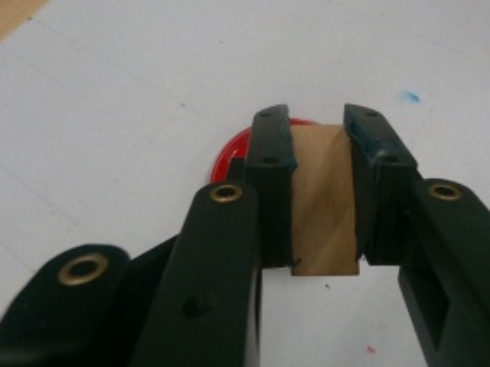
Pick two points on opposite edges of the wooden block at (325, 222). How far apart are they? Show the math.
Actual size ≈ 4.0 cm
Edge pixels: (325, 126), (325, 275)
Size in the image = 275 - 126 = 149 px
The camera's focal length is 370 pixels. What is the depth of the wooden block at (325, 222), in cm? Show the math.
Depth = focal length × actual size / size in the image = 370 × 4.0 / 149 = 9.9 cm
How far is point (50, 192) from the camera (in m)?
0.211
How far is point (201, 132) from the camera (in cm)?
22.1
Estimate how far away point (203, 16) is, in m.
0.261
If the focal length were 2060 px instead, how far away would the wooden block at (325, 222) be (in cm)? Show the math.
Depth = focal length × actual size / size in the image = 2060 × 4.0 / 149 = 55.3 cm
